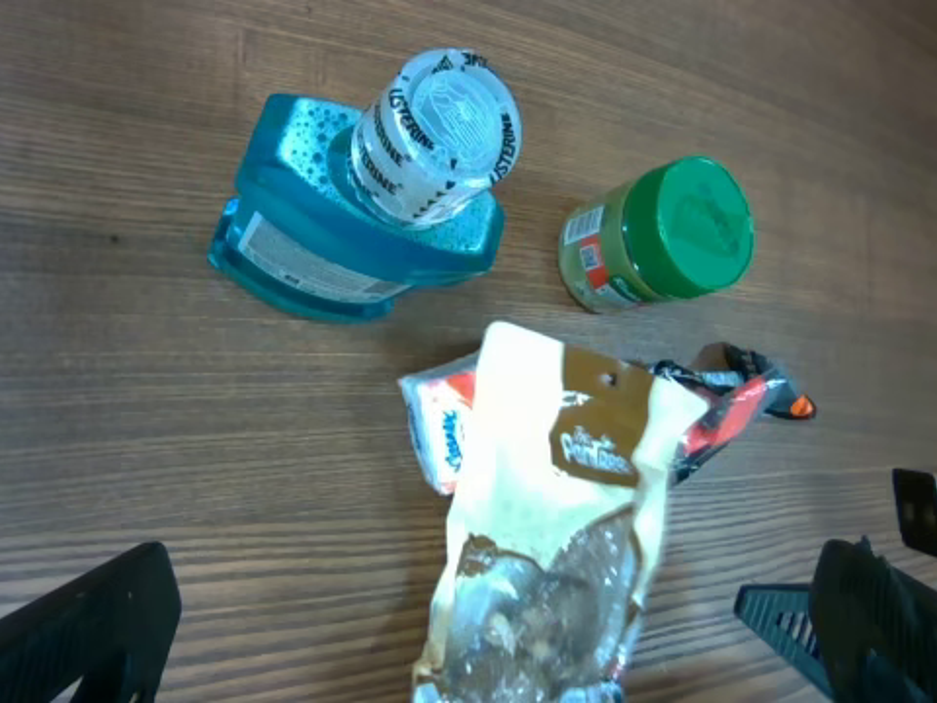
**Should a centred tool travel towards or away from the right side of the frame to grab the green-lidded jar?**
towards

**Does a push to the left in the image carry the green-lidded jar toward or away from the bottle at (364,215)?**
toward

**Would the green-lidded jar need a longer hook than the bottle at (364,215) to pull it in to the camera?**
yes

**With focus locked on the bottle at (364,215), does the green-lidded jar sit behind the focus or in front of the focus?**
behind the focus

